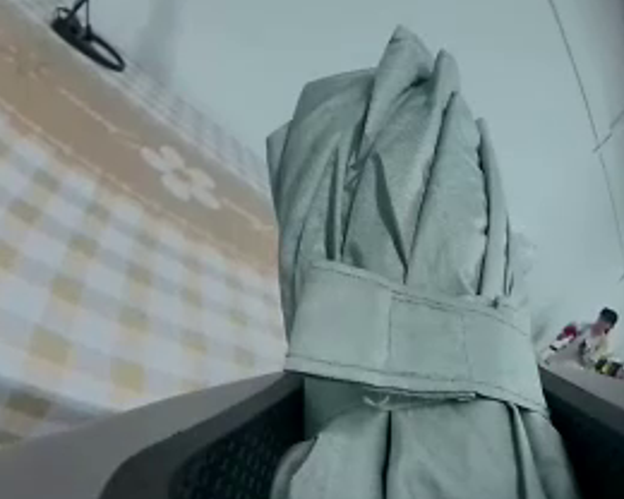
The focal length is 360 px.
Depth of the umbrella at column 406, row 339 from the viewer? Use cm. 8.8 cm, roughly.
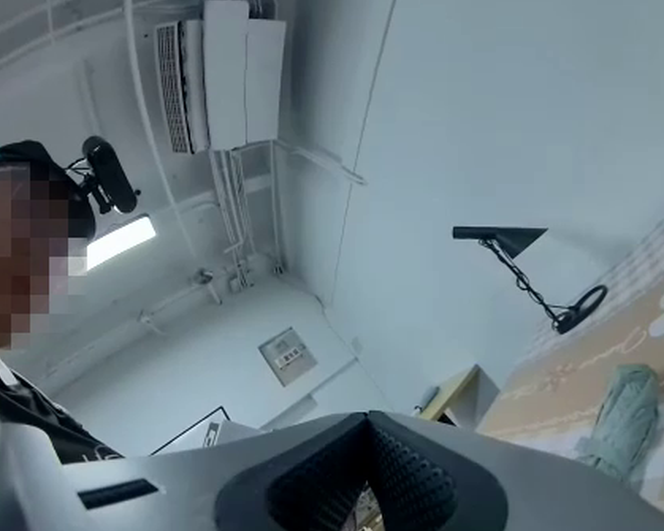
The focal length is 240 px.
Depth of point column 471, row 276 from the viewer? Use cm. 104.4 cm, roughly.
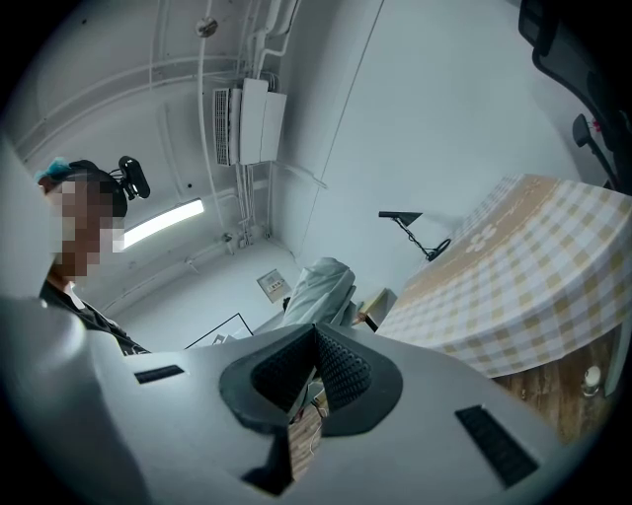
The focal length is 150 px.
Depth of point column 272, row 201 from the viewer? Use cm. 246.3 cm, roughly.
